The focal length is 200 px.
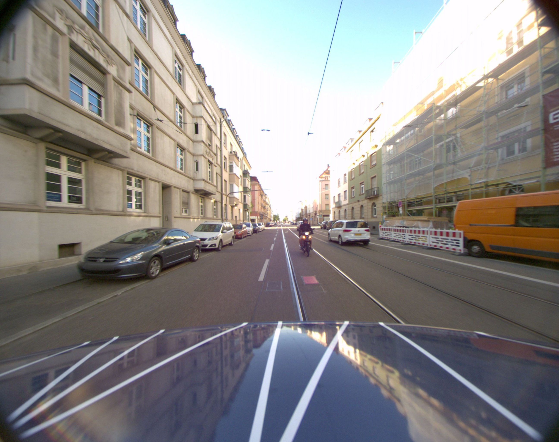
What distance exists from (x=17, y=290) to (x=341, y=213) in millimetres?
40597

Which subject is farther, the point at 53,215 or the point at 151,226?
the point at 151,226

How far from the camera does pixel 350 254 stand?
9848 mm

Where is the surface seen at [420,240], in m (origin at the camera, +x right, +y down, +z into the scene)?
(9.06, 1.15, 12.74)

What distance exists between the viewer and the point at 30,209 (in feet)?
19.3

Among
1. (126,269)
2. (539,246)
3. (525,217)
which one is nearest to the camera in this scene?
(126,269)

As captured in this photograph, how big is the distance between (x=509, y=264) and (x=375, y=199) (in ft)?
64.7

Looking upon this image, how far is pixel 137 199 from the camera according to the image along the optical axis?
35.5 ft

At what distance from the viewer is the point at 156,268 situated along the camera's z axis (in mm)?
5746

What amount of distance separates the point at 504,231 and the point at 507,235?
146 millimetres

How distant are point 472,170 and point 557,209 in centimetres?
877

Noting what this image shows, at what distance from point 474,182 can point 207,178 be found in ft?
64.9

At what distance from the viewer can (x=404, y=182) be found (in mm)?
19675

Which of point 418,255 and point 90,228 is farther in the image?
point 418,255

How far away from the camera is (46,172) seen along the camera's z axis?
6403 millimetres

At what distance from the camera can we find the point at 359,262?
769 centimetres

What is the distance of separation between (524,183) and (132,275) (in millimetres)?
17516

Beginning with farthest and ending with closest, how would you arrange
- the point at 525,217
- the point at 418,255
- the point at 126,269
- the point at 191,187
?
1. the point at 191,187
2. the point at 418,255
3. the point at 525,217
4. the point at 126,269

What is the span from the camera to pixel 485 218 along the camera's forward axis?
25.0ft

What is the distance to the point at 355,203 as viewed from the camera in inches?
1304

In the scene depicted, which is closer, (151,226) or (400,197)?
(151,226)

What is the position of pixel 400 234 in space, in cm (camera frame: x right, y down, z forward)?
(836, 81, 1365)

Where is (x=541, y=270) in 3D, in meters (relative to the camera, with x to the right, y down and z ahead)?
(8.56, 1.55, 6.43)
